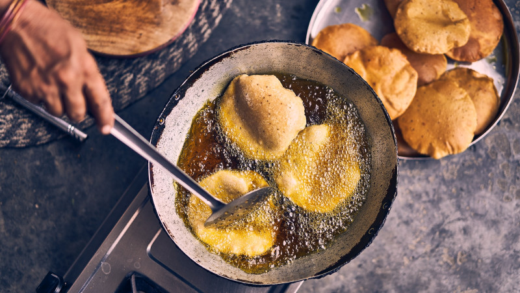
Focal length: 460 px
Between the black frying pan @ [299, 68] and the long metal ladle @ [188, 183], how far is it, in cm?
Somewhere around 20.4 cm.
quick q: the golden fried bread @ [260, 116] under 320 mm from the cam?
No.
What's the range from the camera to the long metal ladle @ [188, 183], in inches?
Roughly 20.8 in from the viewpoint.
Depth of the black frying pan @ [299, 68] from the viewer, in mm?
About 587 mm.
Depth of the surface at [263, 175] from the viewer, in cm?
59.7 cm from the camera.
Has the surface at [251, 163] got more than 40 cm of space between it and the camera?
Yes.
